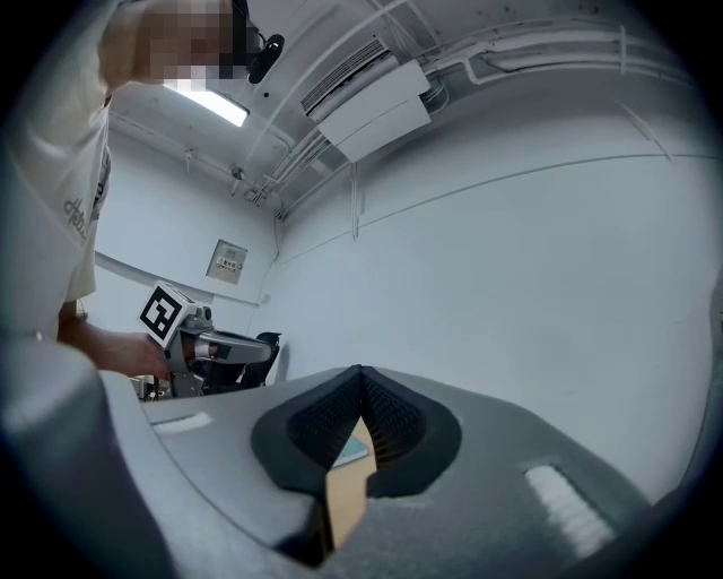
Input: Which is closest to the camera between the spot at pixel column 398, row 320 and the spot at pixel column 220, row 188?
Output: the spot at pixel column 398, row 320
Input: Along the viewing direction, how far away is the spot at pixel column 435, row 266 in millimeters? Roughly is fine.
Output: Depth: 896 millimeters.
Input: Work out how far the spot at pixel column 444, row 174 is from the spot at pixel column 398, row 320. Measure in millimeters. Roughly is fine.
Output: My estimate is 1054 millimeters.
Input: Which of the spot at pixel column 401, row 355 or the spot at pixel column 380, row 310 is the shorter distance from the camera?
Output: That would be the spot at pixel column 401, row 355.
